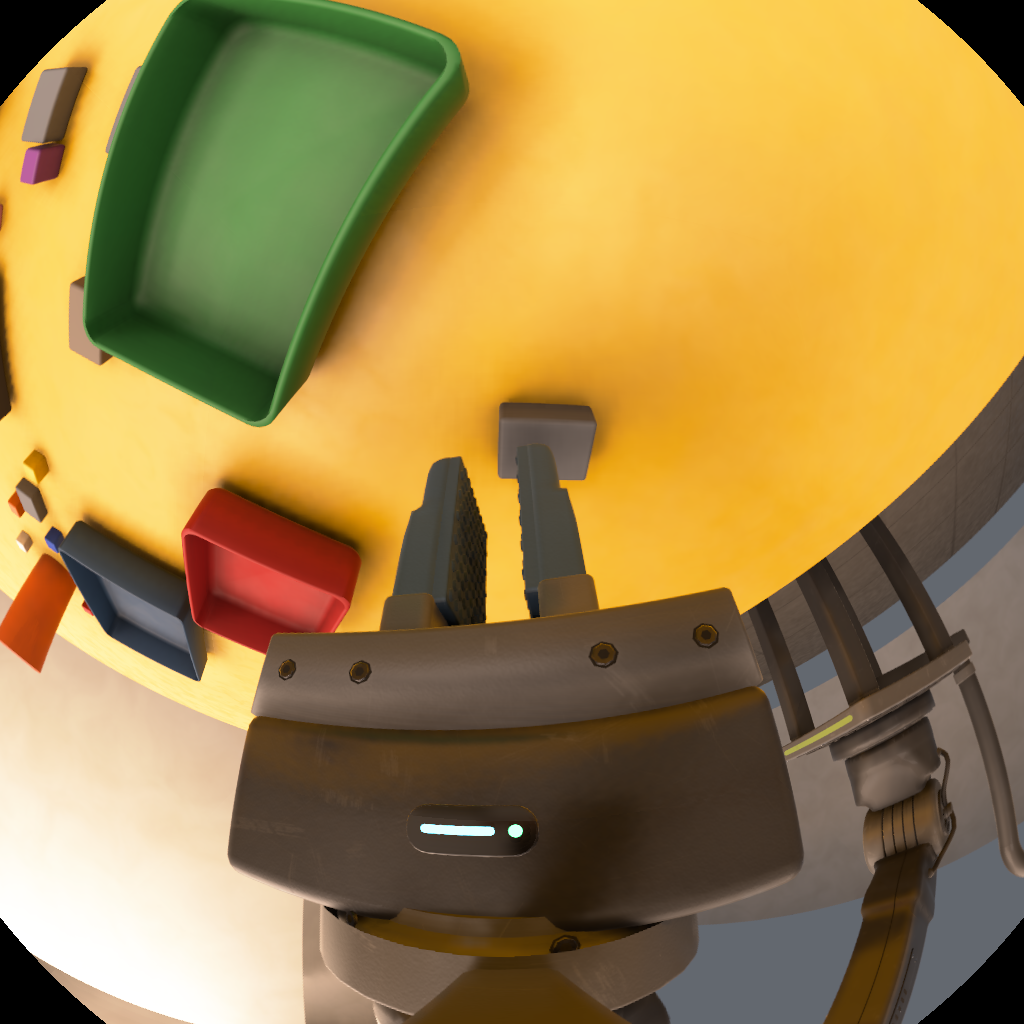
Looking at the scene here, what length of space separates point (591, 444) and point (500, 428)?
0.121ft

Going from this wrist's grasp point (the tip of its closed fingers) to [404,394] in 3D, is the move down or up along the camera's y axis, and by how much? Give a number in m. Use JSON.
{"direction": "up", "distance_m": 0.042}

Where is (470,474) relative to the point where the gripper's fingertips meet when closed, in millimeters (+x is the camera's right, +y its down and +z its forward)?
(-15, -12, 50)

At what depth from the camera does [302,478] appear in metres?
0.18

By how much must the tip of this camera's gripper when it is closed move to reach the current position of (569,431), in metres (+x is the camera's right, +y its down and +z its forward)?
(0.026, -0.025, 0.017)

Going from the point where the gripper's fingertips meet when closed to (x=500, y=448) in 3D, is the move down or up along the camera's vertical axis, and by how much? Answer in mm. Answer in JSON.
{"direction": "up", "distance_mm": 19}

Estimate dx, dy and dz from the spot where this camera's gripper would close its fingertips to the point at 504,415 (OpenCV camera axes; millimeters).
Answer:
(1, -31, 15)

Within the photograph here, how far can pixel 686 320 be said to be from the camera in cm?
12.9

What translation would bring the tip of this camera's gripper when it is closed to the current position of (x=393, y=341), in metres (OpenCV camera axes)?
(-0.041, -0.059, 0.003)

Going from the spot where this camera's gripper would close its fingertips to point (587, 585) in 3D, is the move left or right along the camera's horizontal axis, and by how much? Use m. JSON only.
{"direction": "right", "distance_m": 0.019}

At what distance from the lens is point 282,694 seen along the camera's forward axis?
6.2 cm

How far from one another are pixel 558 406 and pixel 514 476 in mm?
34

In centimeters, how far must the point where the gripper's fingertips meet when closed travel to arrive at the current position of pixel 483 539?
1.7

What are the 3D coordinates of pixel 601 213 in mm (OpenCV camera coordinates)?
(30, -99, 102)

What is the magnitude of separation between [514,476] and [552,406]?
1.30 inches

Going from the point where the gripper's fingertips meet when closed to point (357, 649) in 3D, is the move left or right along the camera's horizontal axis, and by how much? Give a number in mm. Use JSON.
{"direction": "left", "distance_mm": 25}

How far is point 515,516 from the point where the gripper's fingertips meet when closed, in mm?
71

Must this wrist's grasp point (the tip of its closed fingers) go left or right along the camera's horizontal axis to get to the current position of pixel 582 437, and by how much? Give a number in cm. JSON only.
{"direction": "right", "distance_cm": 3.1}

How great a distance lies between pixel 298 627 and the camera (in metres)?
0.27

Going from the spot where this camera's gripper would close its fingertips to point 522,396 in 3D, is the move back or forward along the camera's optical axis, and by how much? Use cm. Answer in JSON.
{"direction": "forward", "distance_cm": 2.2}
